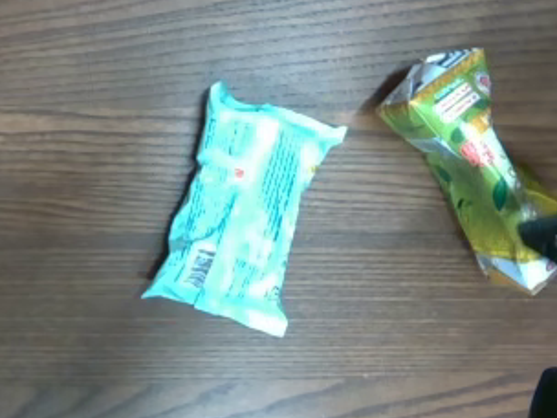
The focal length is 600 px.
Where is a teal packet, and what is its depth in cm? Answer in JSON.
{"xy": [264, 149], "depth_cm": 32.6}
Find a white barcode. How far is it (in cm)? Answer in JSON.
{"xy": [202, 255], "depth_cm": 32.8}
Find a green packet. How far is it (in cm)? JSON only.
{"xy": [435, 109], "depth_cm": 29.5}
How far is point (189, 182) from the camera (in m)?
0.35
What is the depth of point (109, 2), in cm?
34.4
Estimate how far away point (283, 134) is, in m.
0.32
